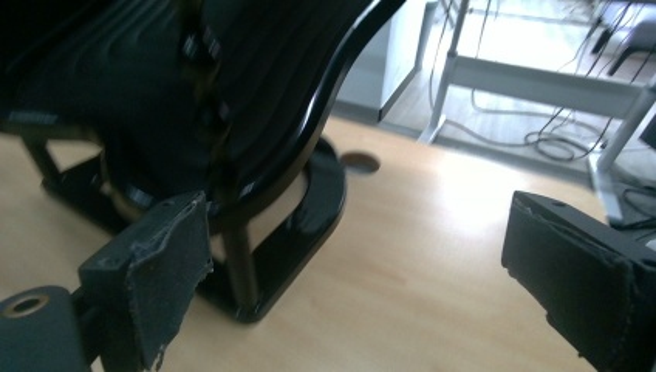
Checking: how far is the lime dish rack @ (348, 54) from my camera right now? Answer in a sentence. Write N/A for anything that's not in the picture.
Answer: N/A
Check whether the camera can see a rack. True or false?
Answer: True
